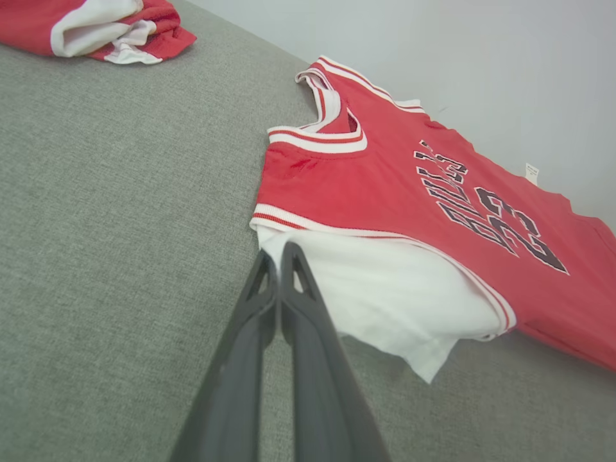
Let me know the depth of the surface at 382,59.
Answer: 58.7 cm
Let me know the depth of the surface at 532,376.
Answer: 21.6 cm
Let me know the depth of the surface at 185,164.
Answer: 19.3 cm
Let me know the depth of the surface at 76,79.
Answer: 19.5 cm
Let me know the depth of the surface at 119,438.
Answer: 10.5 cm
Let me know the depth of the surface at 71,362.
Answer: 11.3 cm
